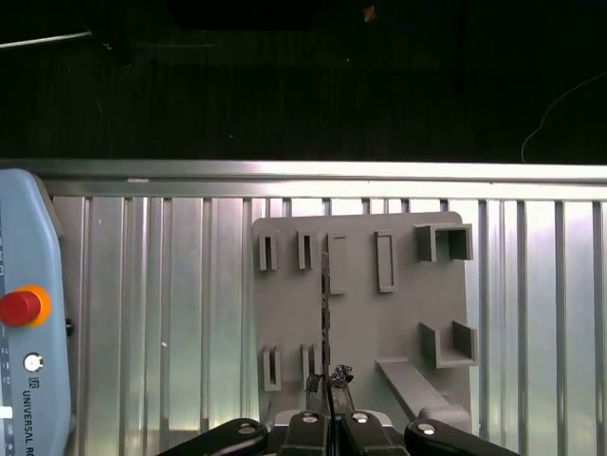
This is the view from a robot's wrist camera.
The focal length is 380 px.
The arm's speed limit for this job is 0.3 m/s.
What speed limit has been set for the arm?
0.3 m/s

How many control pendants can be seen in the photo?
There is one control pendant.

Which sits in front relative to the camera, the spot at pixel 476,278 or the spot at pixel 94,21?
the spot at pixel 476,278

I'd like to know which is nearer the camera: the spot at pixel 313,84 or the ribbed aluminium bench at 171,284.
the ribbed aluminium bench at 171,284

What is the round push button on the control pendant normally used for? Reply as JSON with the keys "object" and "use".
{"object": "emergency stop button", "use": "stopping the robot quickly in an emergency"}

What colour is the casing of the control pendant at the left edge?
The pendant's casing is light blue.

